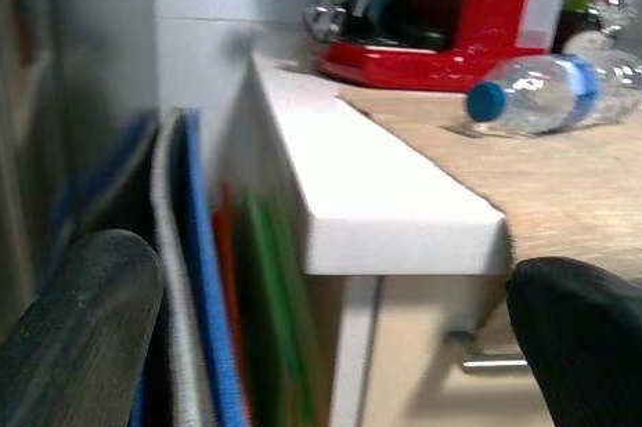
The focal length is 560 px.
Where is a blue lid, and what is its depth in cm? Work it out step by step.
Pixel: (486, 100)
Opposite edges: (466, 102), (505, 102)
Apparent size = 505 - 466 = 39 px
Physical size ~ 2.7 cm
Distance = focal length * physical size / apparent size = 560 * 2.7 / 39 = 38.8 cm
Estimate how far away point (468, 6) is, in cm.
58.3
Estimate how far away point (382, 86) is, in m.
0.595
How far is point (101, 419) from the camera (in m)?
0.073
